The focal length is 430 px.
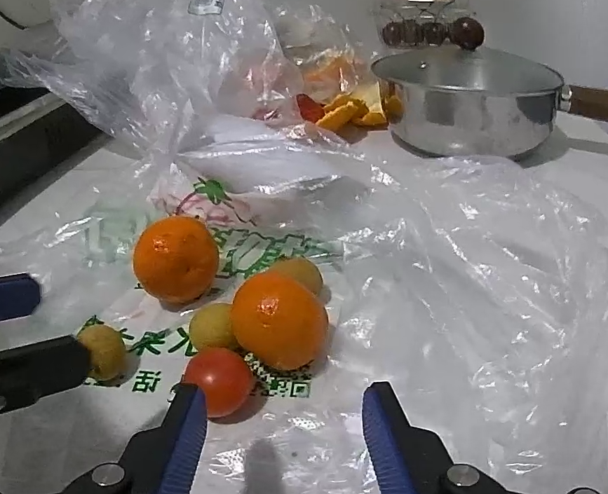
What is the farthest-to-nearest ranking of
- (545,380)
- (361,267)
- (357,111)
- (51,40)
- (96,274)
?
(51,40) → (357,111) → (96,274) → (361,267) → (545,380)

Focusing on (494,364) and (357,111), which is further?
(357,111)

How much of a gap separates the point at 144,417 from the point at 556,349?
0.168 meters

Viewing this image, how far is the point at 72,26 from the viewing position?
1.027 feet

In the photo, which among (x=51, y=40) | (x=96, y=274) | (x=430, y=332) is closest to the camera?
(x=430, y=332)

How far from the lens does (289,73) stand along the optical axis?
0.363 m

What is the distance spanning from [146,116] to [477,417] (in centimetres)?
36.1

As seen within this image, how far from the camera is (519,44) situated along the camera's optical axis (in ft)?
1.698

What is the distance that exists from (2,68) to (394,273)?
551mm

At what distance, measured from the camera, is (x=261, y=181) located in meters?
0.224

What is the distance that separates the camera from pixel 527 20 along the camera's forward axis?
495 mm

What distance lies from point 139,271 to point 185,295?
0.027m

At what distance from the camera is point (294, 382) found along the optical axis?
0.173 metres

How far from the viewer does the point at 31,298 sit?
15.7 cm

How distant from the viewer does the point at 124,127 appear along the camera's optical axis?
40.2cm

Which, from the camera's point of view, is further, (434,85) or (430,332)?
(434,85)

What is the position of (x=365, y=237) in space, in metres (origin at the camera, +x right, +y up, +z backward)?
(0.029, 0.004, -0.203)

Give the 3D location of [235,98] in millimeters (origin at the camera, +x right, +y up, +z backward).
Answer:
(-57, 128, -352)

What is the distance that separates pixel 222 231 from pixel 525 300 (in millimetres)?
174

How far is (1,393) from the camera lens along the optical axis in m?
0.097

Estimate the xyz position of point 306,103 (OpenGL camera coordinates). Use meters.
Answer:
(0.003, 0.129, -0.371)

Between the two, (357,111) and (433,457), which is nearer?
(433,457)

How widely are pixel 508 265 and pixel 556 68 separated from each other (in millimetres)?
532
